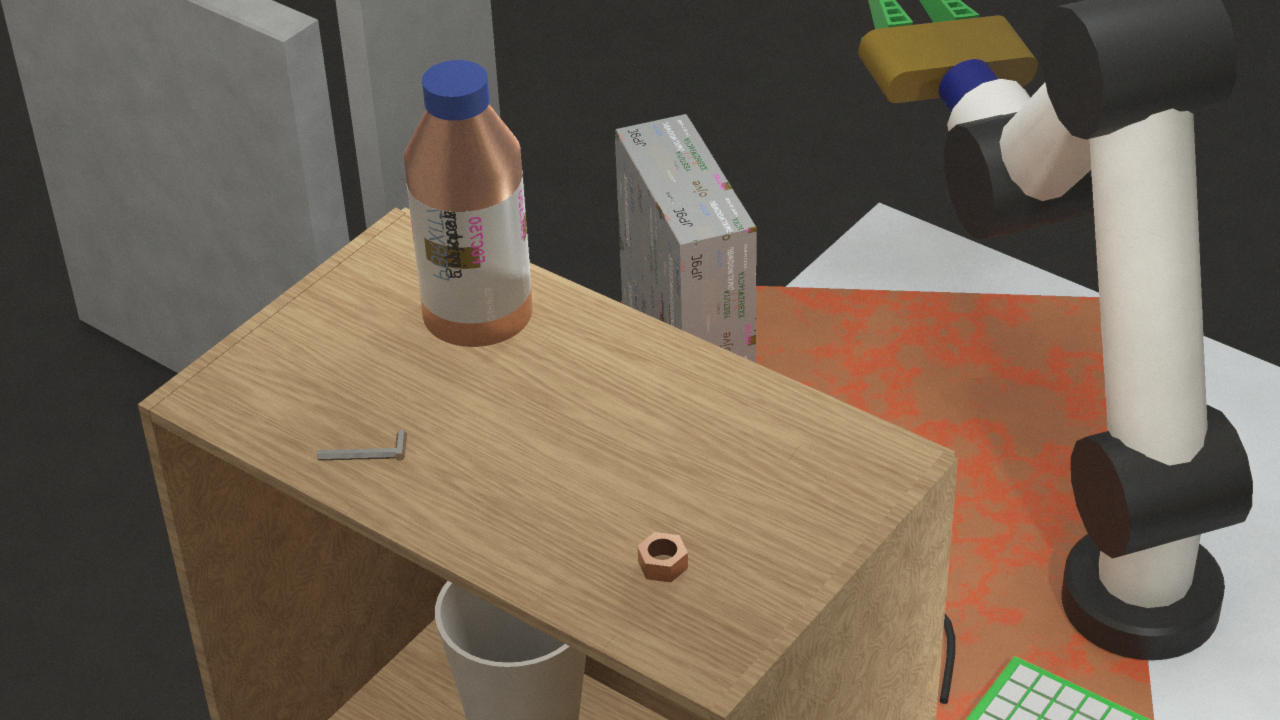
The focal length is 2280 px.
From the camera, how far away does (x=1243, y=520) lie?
1.679 metres

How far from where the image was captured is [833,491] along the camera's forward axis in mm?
1025

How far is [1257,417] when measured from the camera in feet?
6.342

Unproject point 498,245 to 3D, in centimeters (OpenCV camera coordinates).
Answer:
(-6.7, -5.4, 107.3)

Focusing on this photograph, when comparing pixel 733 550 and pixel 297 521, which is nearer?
pixel 733 550

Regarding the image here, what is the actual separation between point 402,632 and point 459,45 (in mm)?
2072

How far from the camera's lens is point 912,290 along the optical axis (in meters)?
2.075

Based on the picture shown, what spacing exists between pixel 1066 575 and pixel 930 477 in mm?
762

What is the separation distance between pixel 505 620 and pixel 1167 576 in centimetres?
62.5

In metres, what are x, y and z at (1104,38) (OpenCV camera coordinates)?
(0.308, -0.213, 1.515)

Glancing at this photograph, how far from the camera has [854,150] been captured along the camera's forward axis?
3.653 metres

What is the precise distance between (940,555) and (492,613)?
317 millimetres

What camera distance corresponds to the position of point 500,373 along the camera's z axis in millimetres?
1093

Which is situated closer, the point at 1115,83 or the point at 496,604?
the point at 496,604

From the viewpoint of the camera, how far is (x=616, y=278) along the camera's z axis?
11.230 ft

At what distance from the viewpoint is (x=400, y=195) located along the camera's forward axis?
10.983 feet

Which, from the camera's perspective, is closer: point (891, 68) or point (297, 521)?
point (297, 521)
